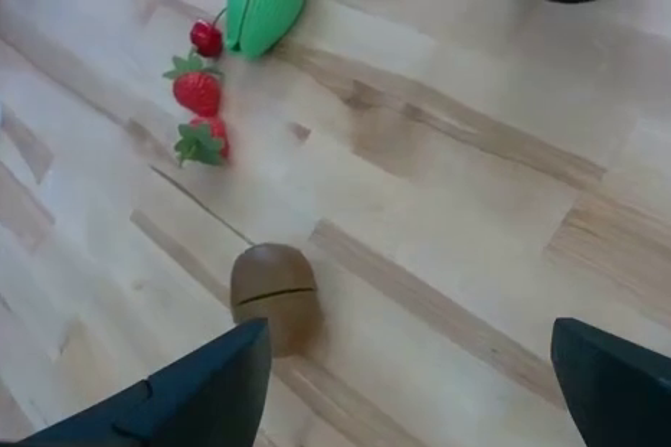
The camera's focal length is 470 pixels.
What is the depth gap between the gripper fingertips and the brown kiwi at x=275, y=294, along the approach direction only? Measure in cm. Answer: Still 13.3 cm.
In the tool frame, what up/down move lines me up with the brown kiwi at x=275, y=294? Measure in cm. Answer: You'd move 5.2 cm down.
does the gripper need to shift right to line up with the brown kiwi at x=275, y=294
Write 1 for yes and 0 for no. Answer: 0
